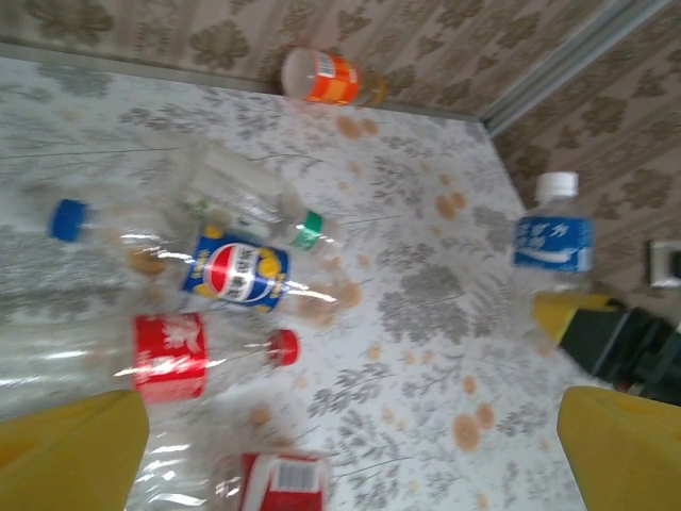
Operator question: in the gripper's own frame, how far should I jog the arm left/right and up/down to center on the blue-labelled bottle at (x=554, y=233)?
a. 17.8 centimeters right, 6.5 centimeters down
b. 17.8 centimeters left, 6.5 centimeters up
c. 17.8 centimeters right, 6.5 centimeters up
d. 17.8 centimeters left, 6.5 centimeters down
a
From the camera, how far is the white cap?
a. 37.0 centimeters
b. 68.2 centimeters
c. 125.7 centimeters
a
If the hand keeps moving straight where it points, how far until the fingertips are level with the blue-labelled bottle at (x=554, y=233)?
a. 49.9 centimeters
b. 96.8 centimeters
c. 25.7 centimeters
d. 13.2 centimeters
c
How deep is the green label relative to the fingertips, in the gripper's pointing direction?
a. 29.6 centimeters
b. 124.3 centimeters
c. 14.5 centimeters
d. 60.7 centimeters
a
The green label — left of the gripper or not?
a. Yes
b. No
a
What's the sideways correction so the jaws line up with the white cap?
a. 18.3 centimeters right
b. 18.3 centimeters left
a
